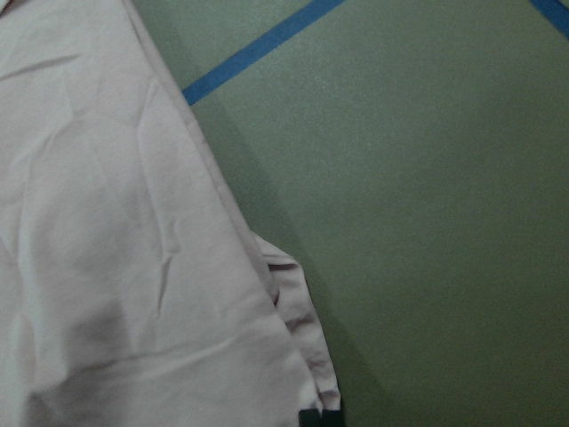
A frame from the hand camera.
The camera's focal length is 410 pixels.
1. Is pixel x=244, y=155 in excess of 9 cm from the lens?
yep
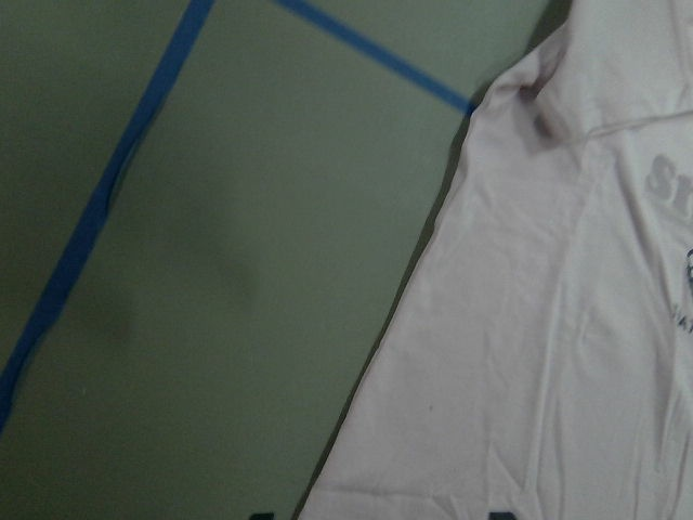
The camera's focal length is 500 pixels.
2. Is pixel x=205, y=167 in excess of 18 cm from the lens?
yep
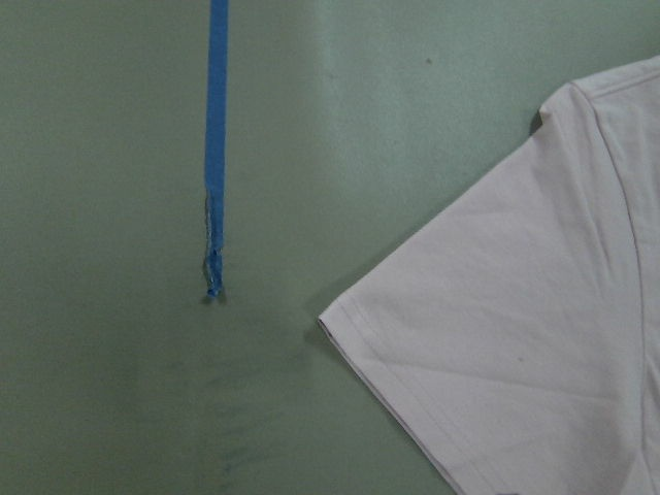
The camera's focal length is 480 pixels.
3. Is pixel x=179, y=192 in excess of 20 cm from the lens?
yep
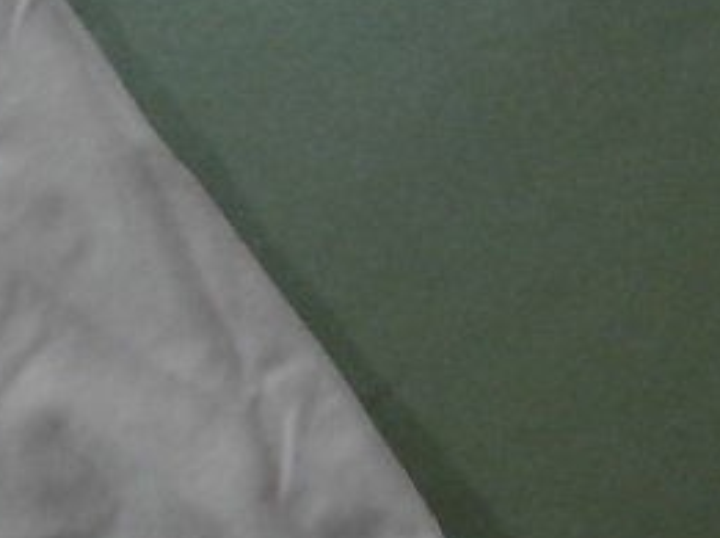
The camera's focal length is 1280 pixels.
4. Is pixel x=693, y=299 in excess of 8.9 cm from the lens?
yep
